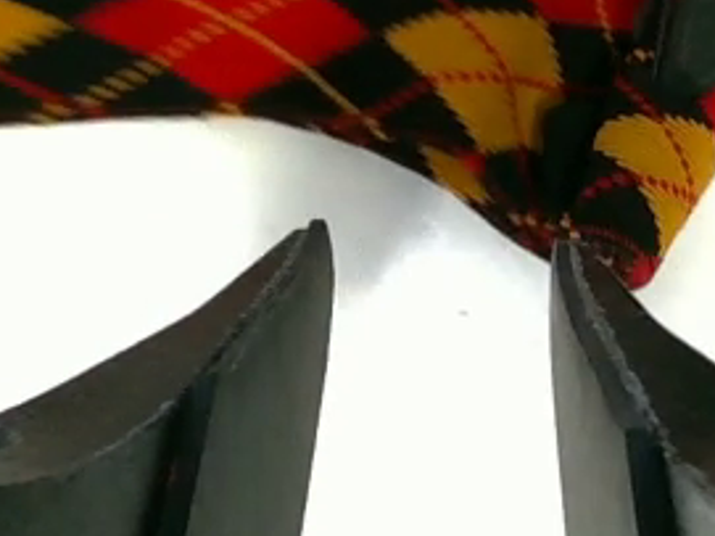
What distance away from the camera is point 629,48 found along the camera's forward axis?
0.234 metres

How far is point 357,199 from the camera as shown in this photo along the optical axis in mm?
251

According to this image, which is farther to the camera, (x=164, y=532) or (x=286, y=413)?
(x=286, y=413)

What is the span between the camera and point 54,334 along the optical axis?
25.0 cm

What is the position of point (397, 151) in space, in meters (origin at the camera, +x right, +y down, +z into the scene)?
(0.010, -0.027, 0.241)

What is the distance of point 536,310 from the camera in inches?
10.17

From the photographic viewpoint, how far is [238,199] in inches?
9.80

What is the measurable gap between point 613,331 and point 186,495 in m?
0.046

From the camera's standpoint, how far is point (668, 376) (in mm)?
93

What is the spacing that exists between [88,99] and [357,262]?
0.237 feet

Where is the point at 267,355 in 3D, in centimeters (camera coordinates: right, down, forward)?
(-0.9, 0.8, 10.7)

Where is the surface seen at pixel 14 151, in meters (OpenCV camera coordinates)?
(-0.077, -0.027, 0.244)

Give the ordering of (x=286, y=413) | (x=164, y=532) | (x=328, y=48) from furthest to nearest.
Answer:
(x=328, y=48) → (x=286, y=413) → (x=164, y=532)

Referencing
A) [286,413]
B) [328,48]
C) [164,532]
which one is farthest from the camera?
[328,48]

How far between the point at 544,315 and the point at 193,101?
0.100 m

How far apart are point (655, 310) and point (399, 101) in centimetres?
8.6

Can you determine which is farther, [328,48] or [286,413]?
[328,48]

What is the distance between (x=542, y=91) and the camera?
0.240 metres

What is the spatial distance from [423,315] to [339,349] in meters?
0.022

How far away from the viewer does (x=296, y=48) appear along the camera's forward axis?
0.235 metres

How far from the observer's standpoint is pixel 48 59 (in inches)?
9.16

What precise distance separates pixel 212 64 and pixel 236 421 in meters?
0.153
